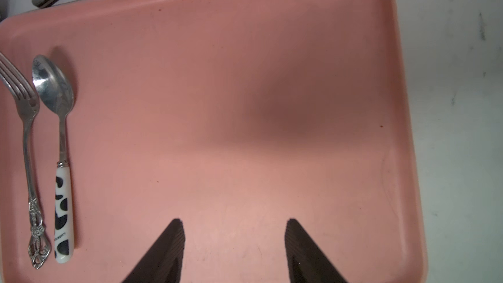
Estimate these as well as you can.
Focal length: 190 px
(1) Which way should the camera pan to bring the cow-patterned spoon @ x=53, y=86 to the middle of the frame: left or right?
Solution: Left
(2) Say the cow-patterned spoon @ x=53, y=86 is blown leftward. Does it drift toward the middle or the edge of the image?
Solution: The edge
